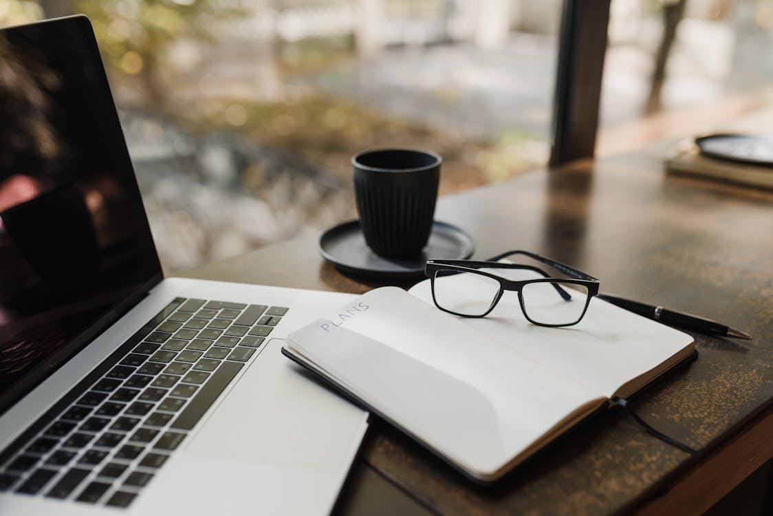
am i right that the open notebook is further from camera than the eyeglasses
No.
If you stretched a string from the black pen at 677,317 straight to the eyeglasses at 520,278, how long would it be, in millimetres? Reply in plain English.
I get 128 mm.
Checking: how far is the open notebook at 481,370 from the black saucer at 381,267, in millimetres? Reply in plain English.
211 mm
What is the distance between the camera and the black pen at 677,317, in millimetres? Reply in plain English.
I'd say 646 mm.
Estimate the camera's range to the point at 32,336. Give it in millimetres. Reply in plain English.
The point at 32,336 sits about 570 mm away.
